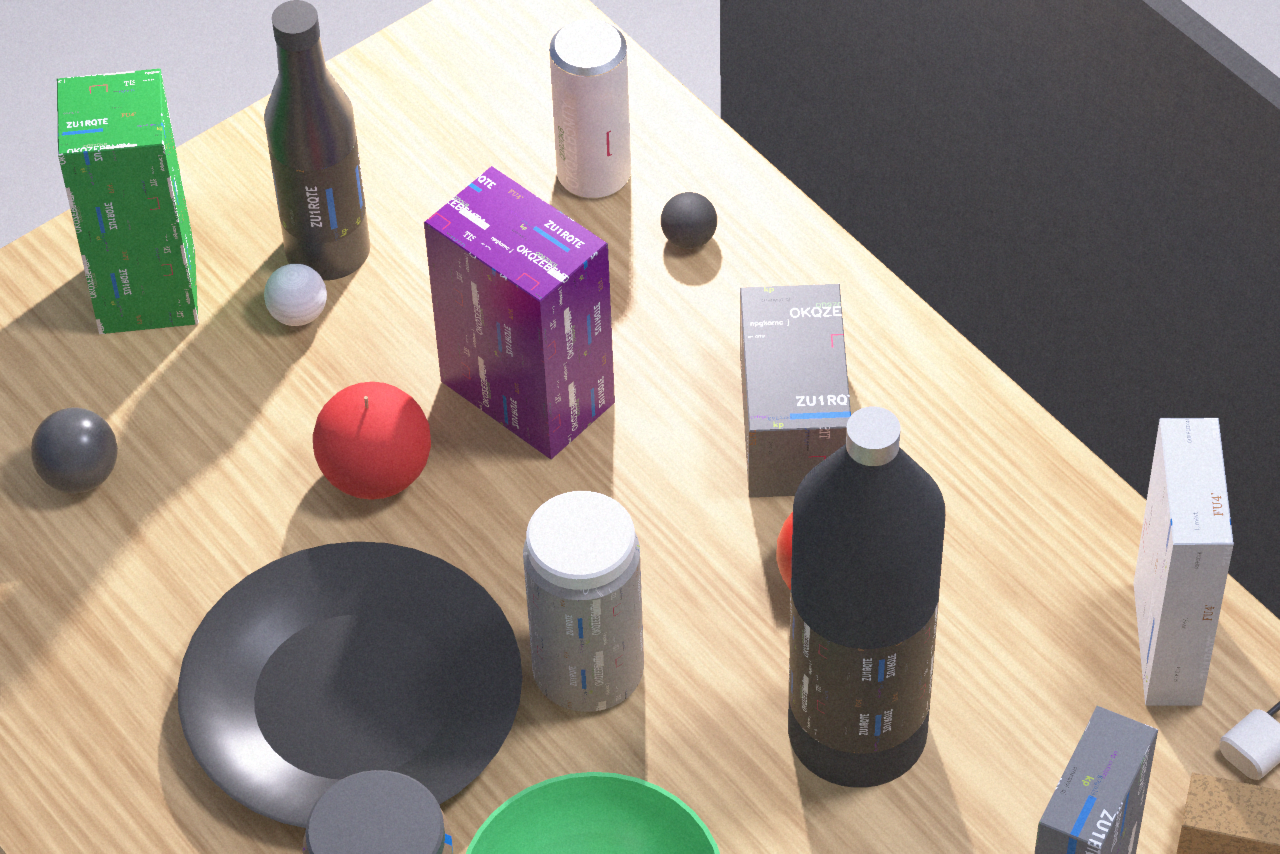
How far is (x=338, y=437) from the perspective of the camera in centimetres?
225.0

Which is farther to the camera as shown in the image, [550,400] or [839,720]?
[550,400]

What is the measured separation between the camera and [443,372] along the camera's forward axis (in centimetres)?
234.5

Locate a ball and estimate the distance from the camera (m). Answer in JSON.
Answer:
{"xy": [295, 294], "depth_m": 2.358}

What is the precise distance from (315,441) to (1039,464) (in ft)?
1.57

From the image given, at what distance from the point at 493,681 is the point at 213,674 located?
178 mm

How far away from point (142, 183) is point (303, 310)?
155mm

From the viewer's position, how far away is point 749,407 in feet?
7.37

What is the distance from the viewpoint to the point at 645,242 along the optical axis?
7.971 ft

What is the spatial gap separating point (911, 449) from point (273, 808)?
49.6cm

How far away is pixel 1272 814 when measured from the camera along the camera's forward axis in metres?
2.09

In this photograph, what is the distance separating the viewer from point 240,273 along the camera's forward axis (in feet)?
7.94

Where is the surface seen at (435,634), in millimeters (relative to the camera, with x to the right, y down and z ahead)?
(-131, 133, 2225)

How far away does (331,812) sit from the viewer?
2.03 meters

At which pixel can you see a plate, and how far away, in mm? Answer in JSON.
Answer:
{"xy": [348, 677], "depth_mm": 2209}

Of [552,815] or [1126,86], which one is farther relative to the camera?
[1126,86]

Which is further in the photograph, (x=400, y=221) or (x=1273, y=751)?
(x=400, y=221)

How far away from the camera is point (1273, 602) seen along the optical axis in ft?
8.61

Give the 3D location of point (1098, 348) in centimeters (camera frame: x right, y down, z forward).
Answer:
(34.9, -6.0, 263.7)
